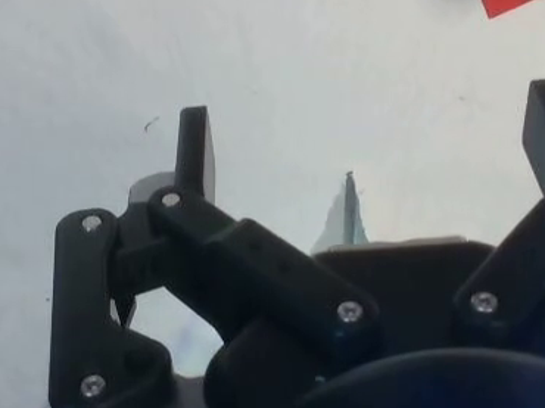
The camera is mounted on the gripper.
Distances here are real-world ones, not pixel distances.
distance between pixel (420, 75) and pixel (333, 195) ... 122 millimeters
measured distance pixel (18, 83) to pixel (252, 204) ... 199 millimeters
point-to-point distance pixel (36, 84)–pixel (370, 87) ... 234 millimeters
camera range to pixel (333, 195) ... 703 millimeters
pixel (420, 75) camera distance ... 633 millimeters
